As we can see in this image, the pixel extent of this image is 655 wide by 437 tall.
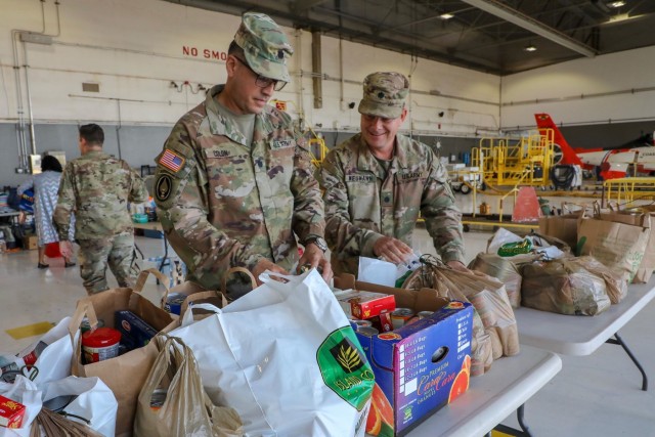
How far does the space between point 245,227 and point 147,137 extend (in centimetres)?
931

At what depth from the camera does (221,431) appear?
0.75 m

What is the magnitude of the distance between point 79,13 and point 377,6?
7.95 m

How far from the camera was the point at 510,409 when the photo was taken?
1028 millimetres

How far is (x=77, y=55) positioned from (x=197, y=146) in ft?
29.7

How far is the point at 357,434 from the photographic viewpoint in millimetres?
854

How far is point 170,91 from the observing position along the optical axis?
34.2ft

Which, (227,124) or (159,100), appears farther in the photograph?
(159,100)

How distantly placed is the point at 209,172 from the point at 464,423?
3.69 feet

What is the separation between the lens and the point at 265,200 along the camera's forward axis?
175cm

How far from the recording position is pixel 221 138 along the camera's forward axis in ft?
5.41

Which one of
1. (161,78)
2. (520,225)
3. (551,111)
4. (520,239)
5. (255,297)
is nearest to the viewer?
(255,297)

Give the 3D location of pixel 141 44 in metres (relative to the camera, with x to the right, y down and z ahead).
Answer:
(-3.94, -3.69, 9.91)

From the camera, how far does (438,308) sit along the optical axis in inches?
44.6

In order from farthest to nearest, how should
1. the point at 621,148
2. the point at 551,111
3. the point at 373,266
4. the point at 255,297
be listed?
1. the point at 551,111
2. the point at 621,148
3. the point at 373,266
4. the point at 255,297

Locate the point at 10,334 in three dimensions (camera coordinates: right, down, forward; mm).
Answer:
(-2647, 966, 3902)

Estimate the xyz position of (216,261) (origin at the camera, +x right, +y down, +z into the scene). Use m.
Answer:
(-0.35, 0.14, 1.49)

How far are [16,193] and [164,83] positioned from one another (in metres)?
3.82

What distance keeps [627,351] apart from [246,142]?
93.0 inches

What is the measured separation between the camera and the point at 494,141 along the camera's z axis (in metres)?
21.4

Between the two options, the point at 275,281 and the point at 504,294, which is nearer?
the point at 275,281

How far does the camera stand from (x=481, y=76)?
1988 cm

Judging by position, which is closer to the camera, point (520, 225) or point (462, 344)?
point (462, 344)
